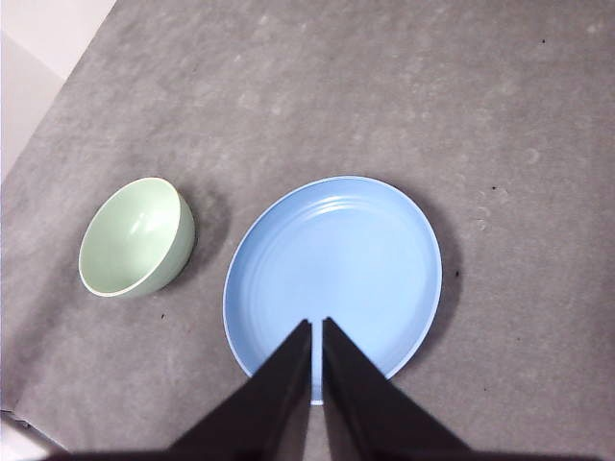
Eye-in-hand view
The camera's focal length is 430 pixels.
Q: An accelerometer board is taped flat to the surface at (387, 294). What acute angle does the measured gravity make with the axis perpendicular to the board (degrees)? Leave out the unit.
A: 11
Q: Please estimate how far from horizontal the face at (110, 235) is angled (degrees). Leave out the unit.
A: 84
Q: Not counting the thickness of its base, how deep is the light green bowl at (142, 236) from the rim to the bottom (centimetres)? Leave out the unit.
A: 5.0
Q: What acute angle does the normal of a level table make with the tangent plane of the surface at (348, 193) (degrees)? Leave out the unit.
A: 47
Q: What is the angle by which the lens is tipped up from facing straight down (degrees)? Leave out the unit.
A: 37
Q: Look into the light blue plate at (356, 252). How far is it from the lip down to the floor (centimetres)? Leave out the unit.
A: 2.4
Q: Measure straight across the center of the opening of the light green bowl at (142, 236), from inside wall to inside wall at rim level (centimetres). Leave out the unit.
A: 13.2
